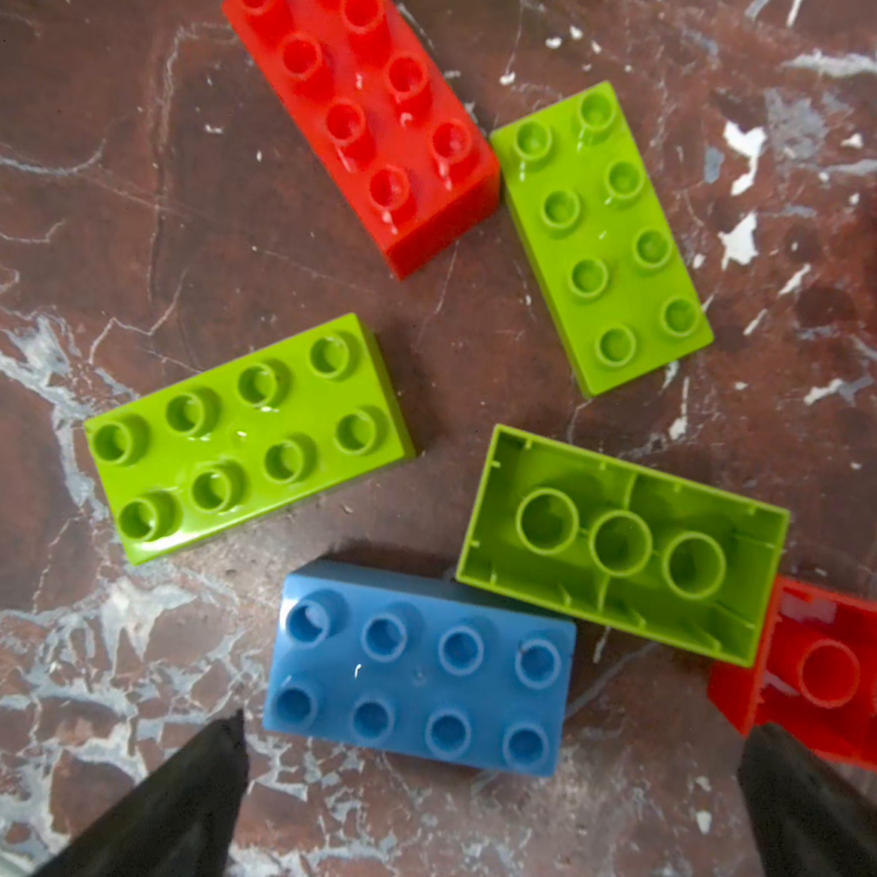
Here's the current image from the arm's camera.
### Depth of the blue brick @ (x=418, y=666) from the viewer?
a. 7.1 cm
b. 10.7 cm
b

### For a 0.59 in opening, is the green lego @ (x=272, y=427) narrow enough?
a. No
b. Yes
a

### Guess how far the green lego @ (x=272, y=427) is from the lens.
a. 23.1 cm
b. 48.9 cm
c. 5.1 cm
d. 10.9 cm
d

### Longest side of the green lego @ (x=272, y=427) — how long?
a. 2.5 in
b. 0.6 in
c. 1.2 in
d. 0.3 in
a

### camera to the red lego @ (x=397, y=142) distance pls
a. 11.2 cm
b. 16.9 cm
a

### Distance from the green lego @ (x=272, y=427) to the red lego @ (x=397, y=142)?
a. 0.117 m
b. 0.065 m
b

